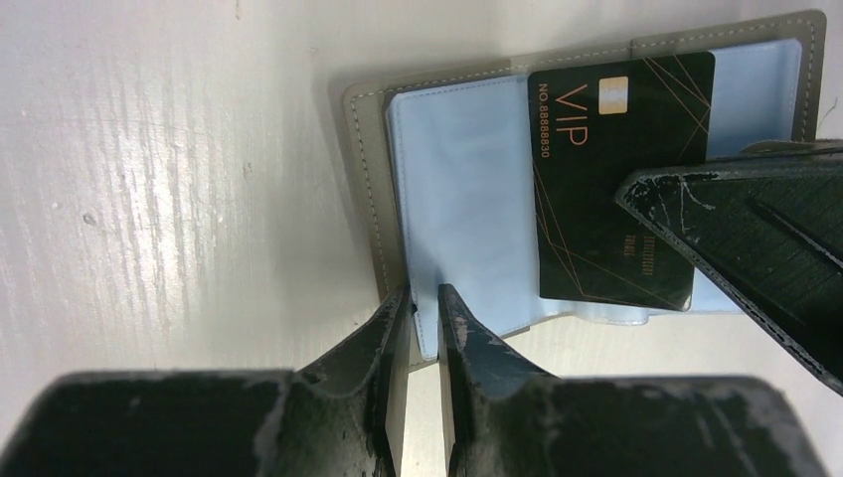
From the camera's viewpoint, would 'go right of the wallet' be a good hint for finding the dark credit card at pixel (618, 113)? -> Yes.
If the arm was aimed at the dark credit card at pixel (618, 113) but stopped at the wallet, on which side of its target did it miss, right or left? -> Left.
